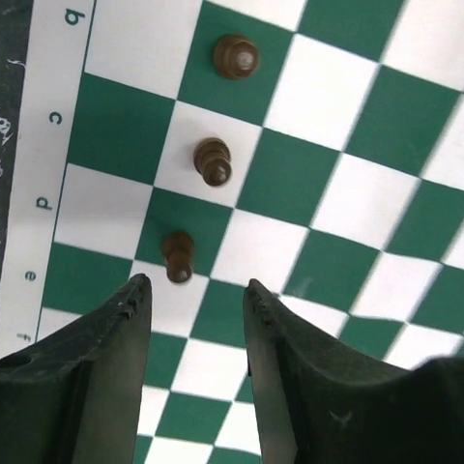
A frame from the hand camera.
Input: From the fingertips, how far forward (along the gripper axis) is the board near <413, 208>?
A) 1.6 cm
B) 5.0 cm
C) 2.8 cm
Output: B) 5.0 cm
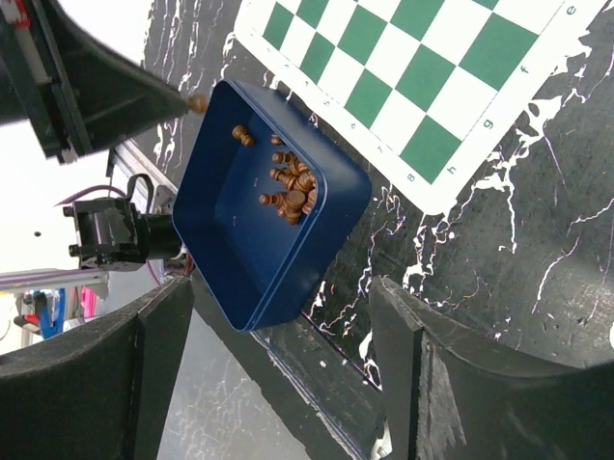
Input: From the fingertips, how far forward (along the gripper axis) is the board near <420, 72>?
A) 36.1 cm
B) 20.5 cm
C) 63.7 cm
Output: B) 20.5 cm
